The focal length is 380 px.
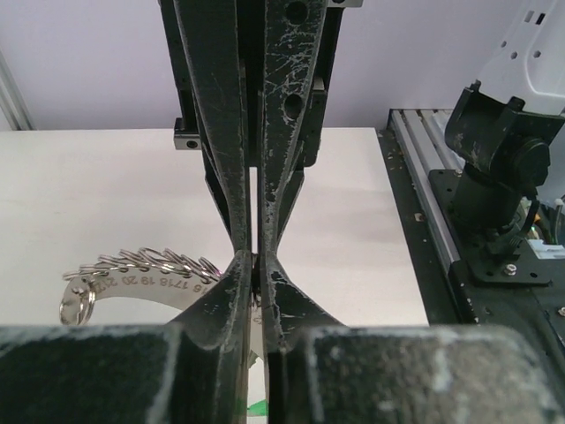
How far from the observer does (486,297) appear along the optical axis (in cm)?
36.5

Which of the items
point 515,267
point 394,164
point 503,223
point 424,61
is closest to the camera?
point 515,267

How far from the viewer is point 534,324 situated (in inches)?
13.43

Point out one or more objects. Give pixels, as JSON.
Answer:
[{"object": "numbered band", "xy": [140, 282]}]

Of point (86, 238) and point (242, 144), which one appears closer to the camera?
point (242, 144)

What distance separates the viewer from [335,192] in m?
0.513

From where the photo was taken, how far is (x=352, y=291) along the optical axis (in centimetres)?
37.9

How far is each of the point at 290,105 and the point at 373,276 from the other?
286mm

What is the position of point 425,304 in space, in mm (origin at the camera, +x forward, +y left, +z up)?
(376, -139, -90)

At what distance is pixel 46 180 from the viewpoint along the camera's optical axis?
0.548 m

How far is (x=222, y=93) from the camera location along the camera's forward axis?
0.141 m

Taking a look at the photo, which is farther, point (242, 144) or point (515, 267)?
point (515, 267)

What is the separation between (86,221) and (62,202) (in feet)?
0.221

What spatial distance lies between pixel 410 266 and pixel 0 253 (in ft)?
1.533

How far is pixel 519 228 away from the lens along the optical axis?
424mm

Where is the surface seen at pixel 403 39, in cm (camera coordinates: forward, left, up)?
(63.1, -19.6, 28.1)

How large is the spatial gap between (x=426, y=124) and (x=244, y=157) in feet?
1.914

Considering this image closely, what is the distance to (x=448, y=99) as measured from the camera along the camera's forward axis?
2.258 ft
